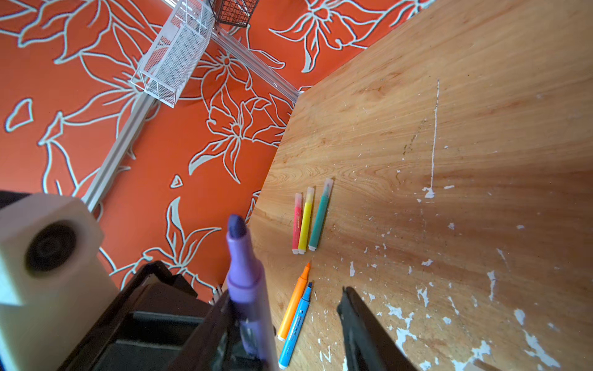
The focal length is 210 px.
- What depth does the camera see the spot at column 500, row 276 at? [millimetres] Number only.
= 177
- What depth does the camera see the orange pen near column 293, row 305 at? [millimetres] Number only.
= 353
- What depth does the camera see the spot at column 99, row 330 at? [millimetres] Number only.
= 115
- What depth does the camera see the spot at column 265, row 224 at? [millimetres] Number only.
= 600
- What depth does the camera see the spot at column 536, row 42 at? [millimetres] Number only.
= 226
